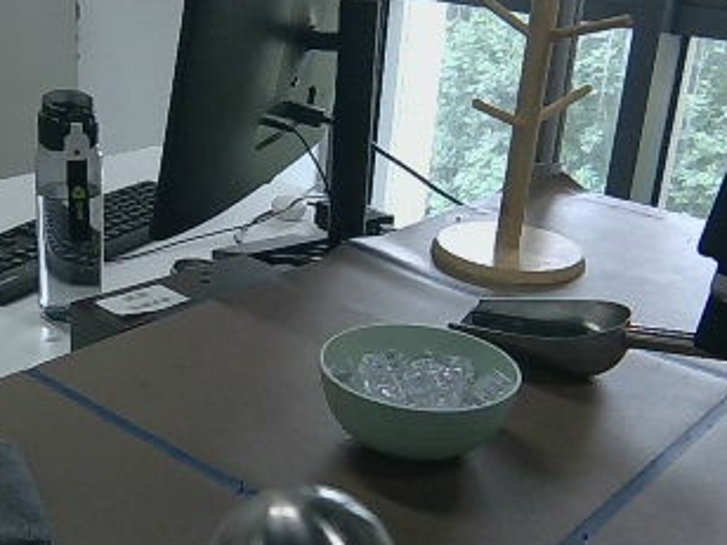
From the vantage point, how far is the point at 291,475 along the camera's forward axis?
703 mm

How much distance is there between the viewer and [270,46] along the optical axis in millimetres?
1098

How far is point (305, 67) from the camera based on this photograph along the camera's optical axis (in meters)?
1.211

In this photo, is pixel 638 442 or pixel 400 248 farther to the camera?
pixel 400 248

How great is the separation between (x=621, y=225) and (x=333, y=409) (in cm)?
62.8

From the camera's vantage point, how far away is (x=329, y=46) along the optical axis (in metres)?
1.193

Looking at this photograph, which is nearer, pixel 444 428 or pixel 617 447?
pixel 444 428

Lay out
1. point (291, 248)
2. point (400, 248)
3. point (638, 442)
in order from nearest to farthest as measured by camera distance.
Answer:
point (638, 442) < point (400, 248) < point (291, 248)

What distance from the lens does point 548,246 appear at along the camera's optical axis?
114.2 centimetres

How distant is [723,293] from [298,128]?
0.833m

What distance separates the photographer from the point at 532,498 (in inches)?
28.01

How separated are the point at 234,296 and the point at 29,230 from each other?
480mm

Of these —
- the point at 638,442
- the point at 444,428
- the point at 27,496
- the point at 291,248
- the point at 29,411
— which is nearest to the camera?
the point at 27,496

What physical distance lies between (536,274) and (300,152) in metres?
0.341

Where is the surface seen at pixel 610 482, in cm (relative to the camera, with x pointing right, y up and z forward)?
(16.0, -13.8, 74.0)

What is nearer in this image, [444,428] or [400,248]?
[444,428]

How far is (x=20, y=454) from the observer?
0.671 metres

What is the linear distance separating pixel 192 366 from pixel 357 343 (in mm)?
138

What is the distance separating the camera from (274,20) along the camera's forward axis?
3.562 ft

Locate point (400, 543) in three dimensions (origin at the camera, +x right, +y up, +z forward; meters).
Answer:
(0.021, -0.160, 0.648)

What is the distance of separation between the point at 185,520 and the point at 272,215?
0.866 m

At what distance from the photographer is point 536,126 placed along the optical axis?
107.6cm

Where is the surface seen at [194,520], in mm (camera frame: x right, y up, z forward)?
(-101, -149, 647)
